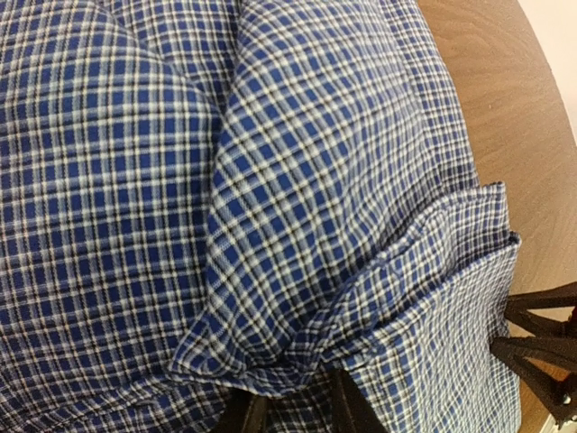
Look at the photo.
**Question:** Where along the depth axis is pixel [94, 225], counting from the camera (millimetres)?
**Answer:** 75 mm

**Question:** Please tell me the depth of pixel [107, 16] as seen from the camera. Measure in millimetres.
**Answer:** 72 mm

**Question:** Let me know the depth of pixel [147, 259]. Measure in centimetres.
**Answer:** 8.3 cm

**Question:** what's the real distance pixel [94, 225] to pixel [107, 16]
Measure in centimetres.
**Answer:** 7.0 cm

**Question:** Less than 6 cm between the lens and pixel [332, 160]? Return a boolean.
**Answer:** false

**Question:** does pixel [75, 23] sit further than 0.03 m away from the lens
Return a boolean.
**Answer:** true

